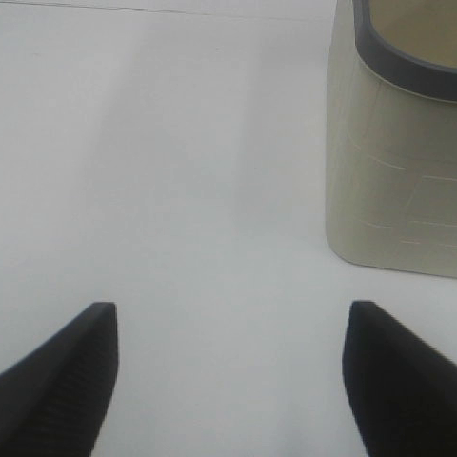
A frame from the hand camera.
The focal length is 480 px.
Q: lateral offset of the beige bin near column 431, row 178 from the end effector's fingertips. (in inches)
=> Around 5.6 inches right.
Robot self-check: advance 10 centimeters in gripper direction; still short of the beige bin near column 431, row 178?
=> yes
